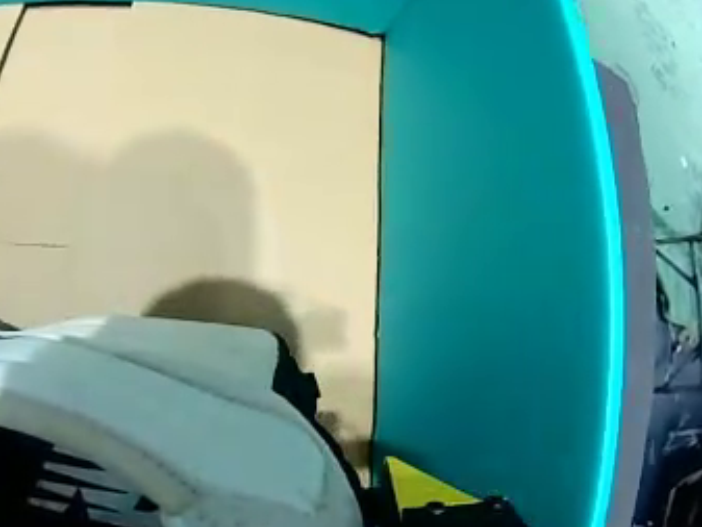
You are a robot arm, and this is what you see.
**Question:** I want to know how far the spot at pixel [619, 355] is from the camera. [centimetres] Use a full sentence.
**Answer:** In this image, the depth of the spot at pixel [619, 355] is roughly 9.3 cm.

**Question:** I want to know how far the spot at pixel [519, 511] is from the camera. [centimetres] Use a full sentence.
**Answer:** In this image, the depth of the spot at pixel [519, 511] is roughly 10.7 cm.

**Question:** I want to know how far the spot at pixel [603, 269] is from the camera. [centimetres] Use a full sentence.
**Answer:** In this image, the depth of the spot at pixel [603, 269] is roughly 9.5 cm.

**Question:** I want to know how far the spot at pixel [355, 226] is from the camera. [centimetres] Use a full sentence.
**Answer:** In this image, the depth of the spot at pixel [355, 226] is roughly 22.1 cm.

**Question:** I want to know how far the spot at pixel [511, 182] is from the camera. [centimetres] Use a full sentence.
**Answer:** In this image, the depth of the spot at pixel [511, 182] is roughly 13.1 cm.

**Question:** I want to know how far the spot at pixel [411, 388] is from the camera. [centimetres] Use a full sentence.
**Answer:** In this image, the depth of the spot at pixel [411, 388] is roughly 17.9 cm.

